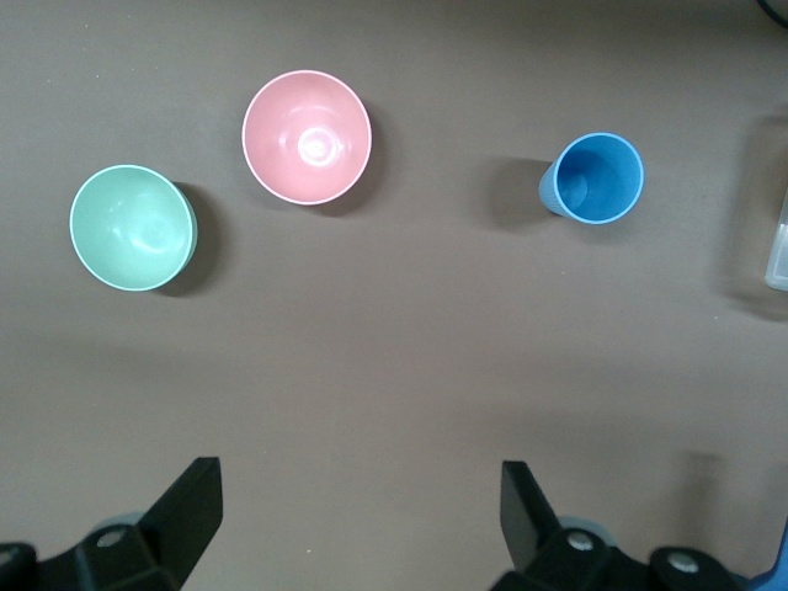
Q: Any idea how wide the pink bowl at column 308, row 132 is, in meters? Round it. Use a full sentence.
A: The span of the pink bowl at column 308, row 132 from edge to edge is 0.13 meters.
